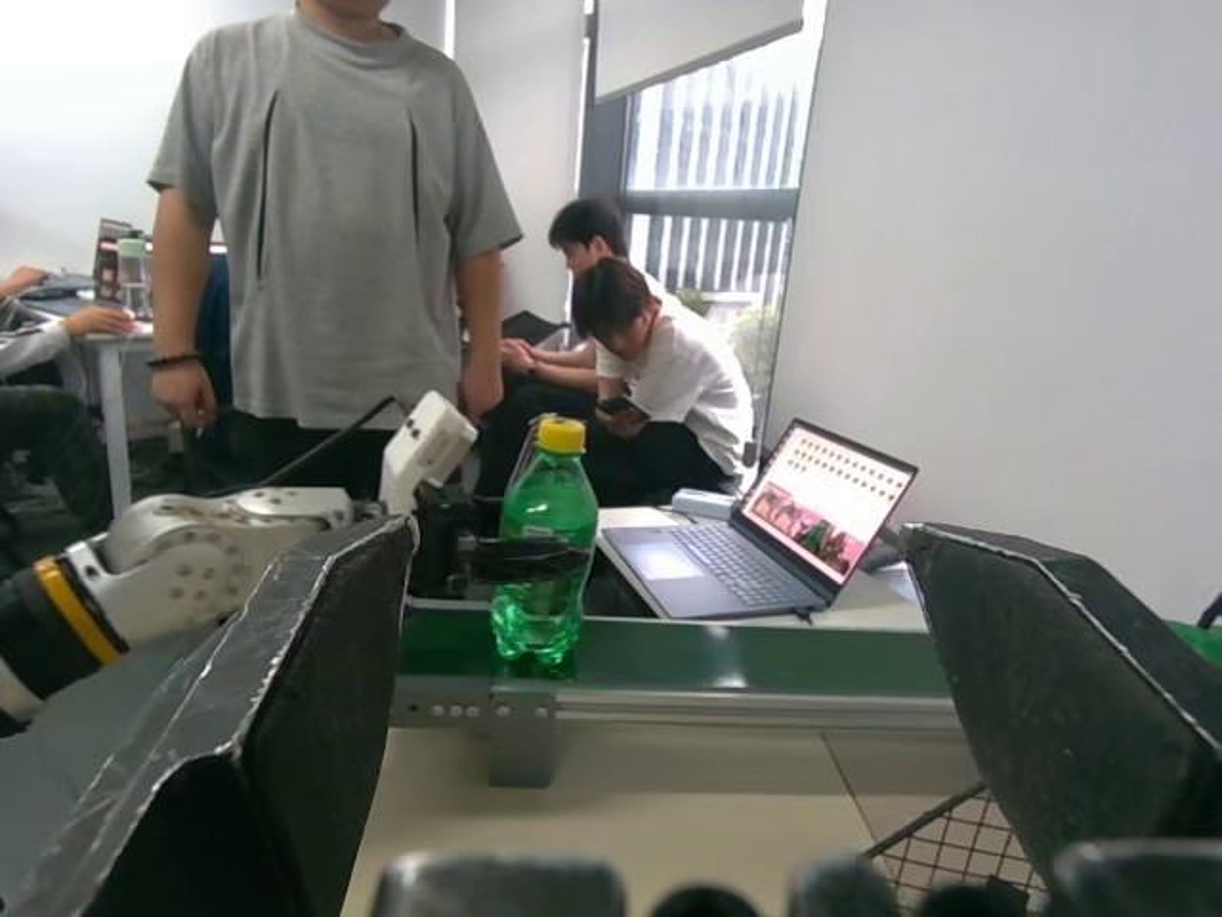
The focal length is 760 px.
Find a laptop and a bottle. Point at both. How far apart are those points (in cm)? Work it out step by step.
Laptop: at (791, 545), depth ~ 123.3 cm
Bottle: at (548, 501), depth ~ 46.3 cm
Difference across the image ~ 36.2 cm
Depth difference = 123.3 - 46.3 = 77.0 cm
Straight-line distance = sqrt(difference across the image**2 + depth difference**2) = sqrt(36.2**2 + 77.0**2) = 85.1 cm
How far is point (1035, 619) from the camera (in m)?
0.076
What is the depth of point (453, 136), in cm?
109.8
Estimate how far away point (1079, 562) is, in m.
0.077
